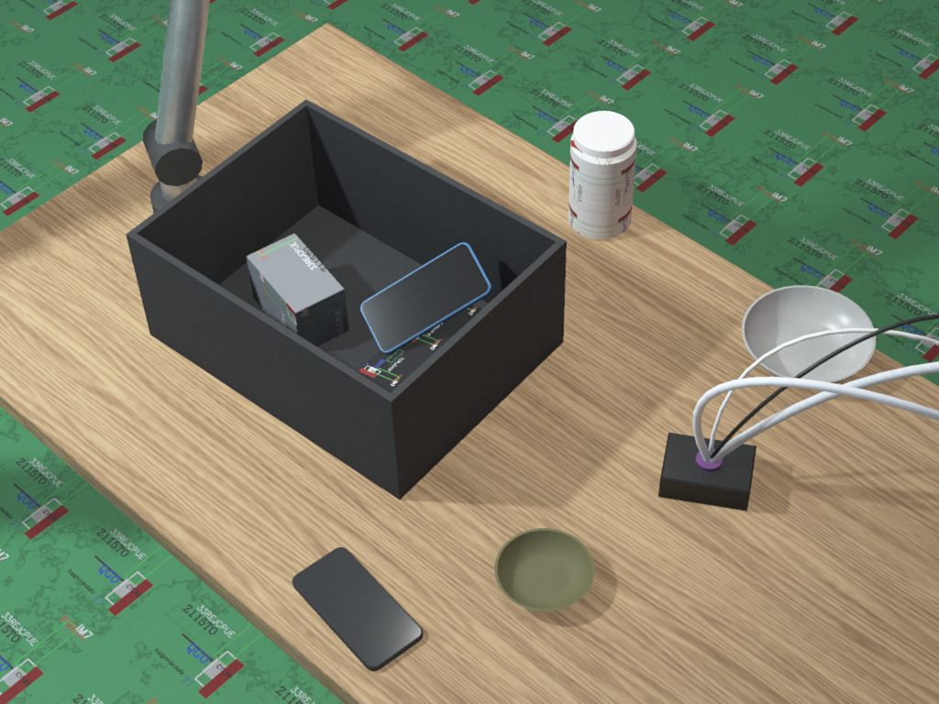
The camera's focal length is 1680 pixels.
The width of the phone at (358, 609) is 0.07 m.
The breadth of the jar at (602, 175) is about 0.08 m.
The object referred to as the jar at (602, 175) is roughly 0.16 m long.
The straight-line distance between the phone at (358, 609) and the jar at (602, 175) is 0.62 m.
